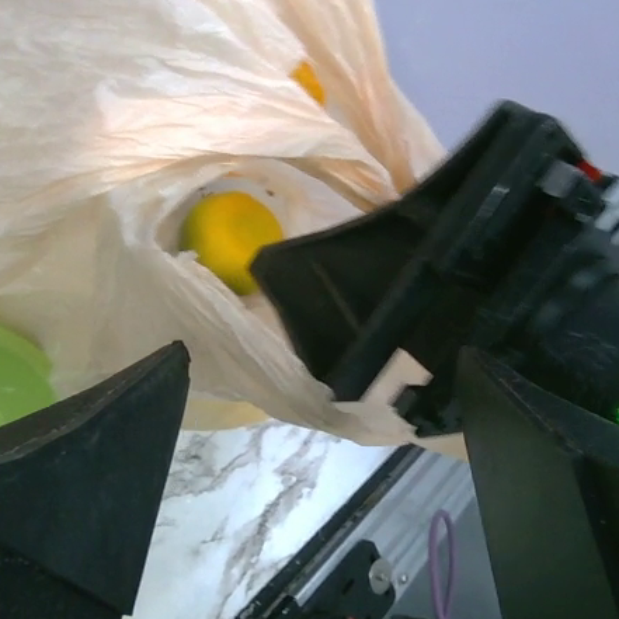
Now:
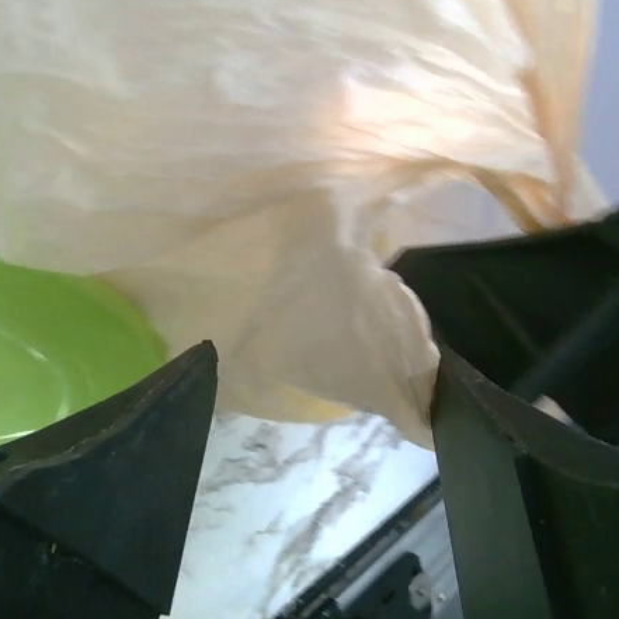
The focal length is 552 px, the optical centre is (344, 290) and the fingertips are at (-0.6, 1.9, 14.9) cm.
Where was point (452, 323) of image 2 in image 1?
[302, 312]
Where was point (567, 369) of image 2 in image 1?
[382, 339]
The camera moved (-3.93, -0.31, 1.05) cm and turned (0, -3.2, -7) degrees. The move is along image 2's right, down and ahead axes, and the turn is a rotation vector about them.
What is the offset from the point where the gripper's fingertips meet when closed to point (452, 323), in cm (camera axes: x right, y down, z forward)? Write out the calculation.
Same point in image 1: (302, 312)
Lens distortion: small
With the camera's turn undone = (302, 312) rotated by (0, 3.2, 7) degrees = (330, 309)
Disparity in x = 330 - 452 = -122 px
Pixels from centre = 330 - 344 = -14 px
Depth = (focal length · move right - pixels from centre · move ahead) / disparity = (552 · (-3.93) - (-14) · 1.05) / (-122) = (-2169.36 - (-14.7)) / (-122) = -2154.66 / (-122) = 17.7 cm
Right of the camera = (x - centre x) · depth / focal length = (452 - 344) · 17.7 / 552 = 3.5 cm
Down from the camera = (y - centre y) · depth / focal length = (323 - 290) · 17.7 / 552 = 1.1 cm
Offset = (right, down, depth) - fingertips = (3.5, 1.1, 17.7) - (-0.6, 1.9, 14.9) = (4.1, -0.8, 2.8) cm
Between the fingers? no
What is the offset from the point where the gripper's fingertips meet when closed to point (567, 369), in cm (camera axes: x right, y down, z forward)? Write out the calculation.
Same point in image 1: (382, 339)
Lens distortion: small
With the camera's turn undone = (382, 339) rotated by (0, 3.2, 7) degrees = (407, 345)
Disparity in x = 407 - 567 = -160 px
Pixels from centre = 407 - 344 = 63 px
Depth = (focal length · move right - pixels from centre · move ahead) / disparity = (552 · (-3.93) - 63 · 1.05) / (-160) = (-2169.36 - 66.15) / (-160) = -2235.51 / (-160) = 14.0 cm
Right of the camera = (x - centre x) · depth / focal length = (567 - 344) · 14.0 / 552 = 5.7 cm
Down from the camera = (y - centre y) · depth / focal length = (369 - 290) · 14.0 / 552 = 2.0 cm
Offset = (right, down, depth) - fingertips = (5.7, 2.0, 14.0) - (-0.6, 1.9, 14.9) = (6.3, 0.1, -0.9) cm
Between the fingers? no
